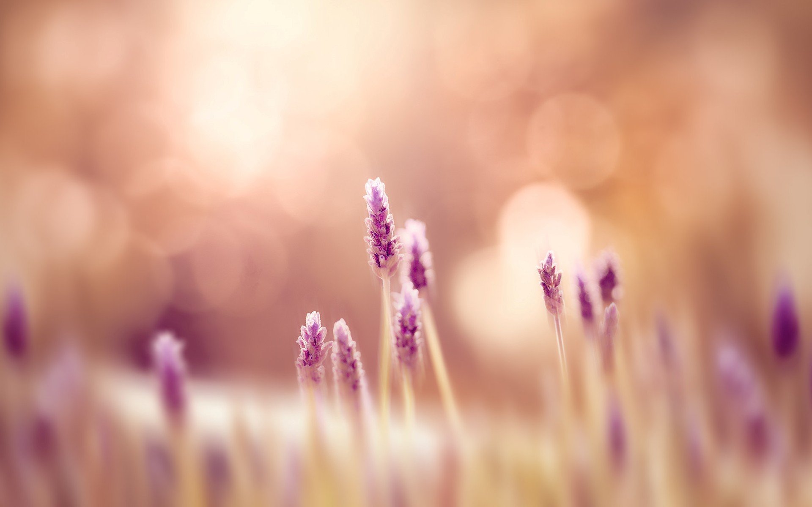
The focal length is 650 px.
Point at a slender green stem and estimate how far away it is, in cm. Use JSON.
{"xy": [441, 369], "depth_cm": 27.0}
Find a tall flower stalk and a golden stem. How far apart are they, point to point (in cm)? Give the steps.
Tall flower stalk: pixel (383, 270), depth ≈ 25.1 cm
Golden stem: pixel (385, 356), depth ≈ 27.6 cm
Difference in the image plane ≈ 3.7 cm
Depth difference = 27.6 - 25.1 = 2.5 cm
Distance = √(difference in the image plane² + depth difference²) = √(3.7² + 2.5²) = 4.5 cm
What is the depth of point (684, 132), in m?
0.409
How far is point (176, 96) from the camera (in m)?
0.397
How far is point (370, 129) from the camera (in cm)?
41.3
